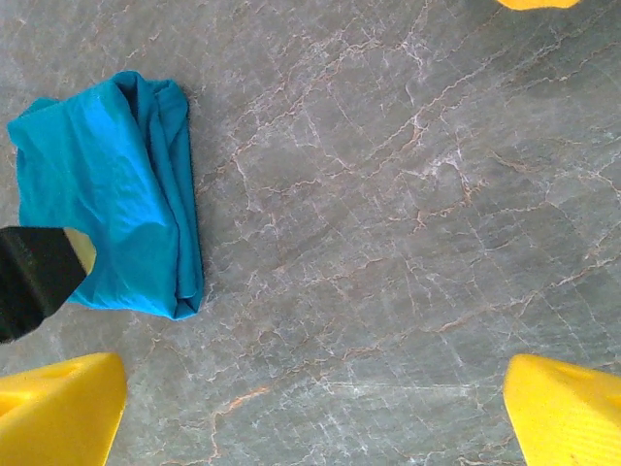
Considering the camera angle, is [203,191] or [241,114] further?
[203,191]

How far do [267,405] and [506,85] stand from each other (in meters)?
0.29

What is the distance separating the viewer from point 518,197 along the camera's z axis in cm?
20.7

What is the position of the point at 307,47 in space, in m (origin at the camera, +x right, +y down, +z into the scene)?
(-0.005, -0.122, 0.252)

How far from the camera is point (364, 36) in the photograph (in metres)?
0.23

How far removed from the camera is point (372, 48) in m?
0.23

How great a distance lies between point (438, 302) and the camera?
23.7 centimetres

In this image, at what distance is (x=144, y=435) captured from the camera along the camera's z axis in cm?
40.6

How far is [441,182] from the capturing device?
8.87 inches

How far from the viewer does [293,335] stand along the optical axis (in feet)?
0.96

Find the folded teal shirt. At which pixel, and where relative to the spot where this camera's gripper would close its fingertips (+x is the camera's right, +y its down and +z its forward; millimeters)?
(107, 194), offset (-170, -64, 216)

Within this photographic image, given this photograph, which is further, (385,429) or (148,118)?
(148,118)

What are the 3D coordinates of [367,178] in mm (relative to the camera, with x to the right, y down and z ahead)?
(34, -34, 246)

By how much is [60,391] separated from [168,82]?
27.9cm

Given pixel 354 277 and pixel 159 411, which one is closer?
pixel 354 277

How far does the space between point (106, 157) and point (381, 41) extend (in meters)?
0.22

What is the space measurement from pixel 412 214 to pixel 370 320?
8.0 cm

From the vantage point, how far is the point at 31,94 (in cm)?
41.0
